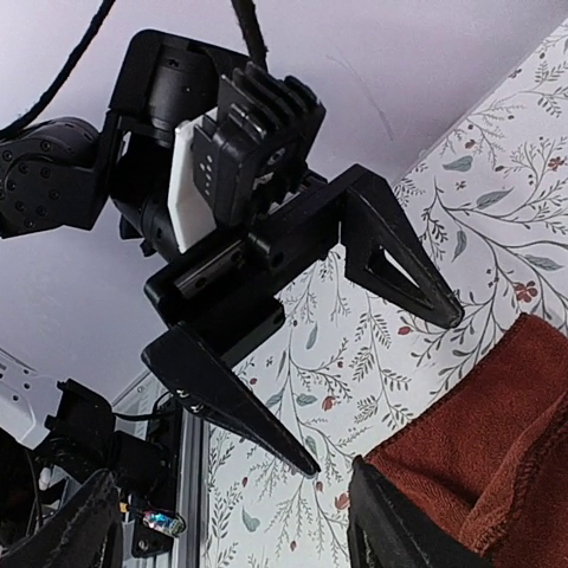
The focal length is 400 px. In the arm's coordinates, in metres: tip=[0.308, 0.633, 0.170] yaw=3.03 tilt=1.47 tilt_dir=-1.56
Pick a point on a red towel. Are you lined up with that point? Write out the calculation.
Red towel: pixel (515, 414)
Where the gripper would land if it went straight down: (464, 546)
Gap right in the image ~ 0.055 m
Gap up in the image ~ 0.048 m
Image right, in the arm's axes = (cos(yaw), sin(yaw)) = (cos(3.03), sin(3.03)) = (-0.994, 0.111)
Image up, in the arm's axes = (-sin(yaw), cos(yaw)) = (-0.111, -0.994)
Move = gap right * image right + gap up * image up = 0.055 * (-0.994, 0.111) + 0.048 * (-0.111, -0.994) = (-0.060, -0.042) m
Goal = tip + move = (0.308, 0.633) + (-0.060, -0.042) = (0.248, 0.591) m
Distance to move = sqrt((-0.060)**2 + (-0.042)**2) = 0.073 m
Lined up (within 0.02 m)? 0.073 >= 0.02, so no
